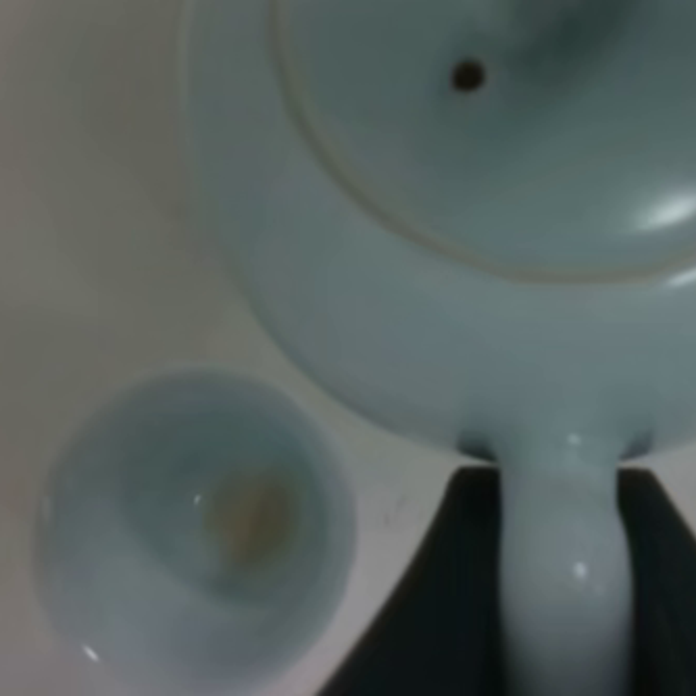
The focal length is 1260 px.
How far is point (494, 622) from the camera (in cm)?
9.2
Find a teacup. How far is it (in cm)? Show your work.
Pixel: (192, 530)
Endpoints: (40, 514), (353, 546)
Size in pixels = sqrt((353 - 40)^2 + (546 - 514)^2) = 315 px
Real size ≈ 5.8 cm
Distance from the camera = focal length * real size / size in pixels = 1260 * 5.8 / 315 = 23.2 cm
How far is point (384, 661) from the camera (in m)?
0.086
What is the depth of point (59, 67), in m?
0.280
